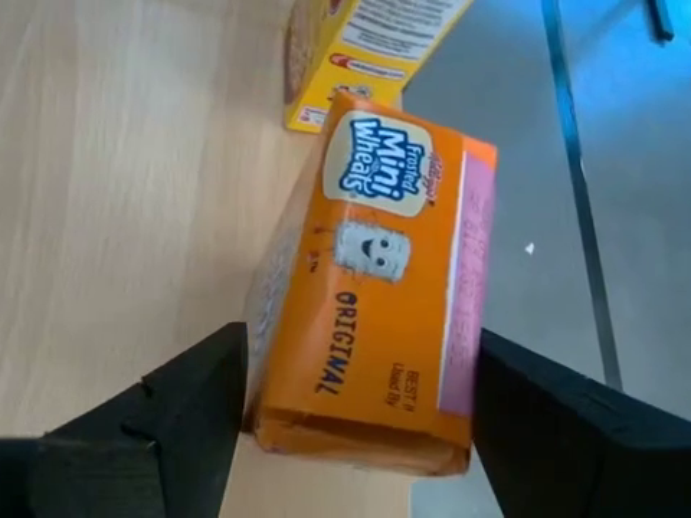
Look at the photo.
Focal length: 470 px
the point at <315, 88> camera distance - 20.9 cm
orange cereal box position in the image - <380, 288>
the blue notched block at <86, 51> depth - no blue notched block visible
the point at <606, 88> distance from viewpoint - 220.0 cm
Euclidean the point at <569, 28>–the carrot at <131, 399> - not found
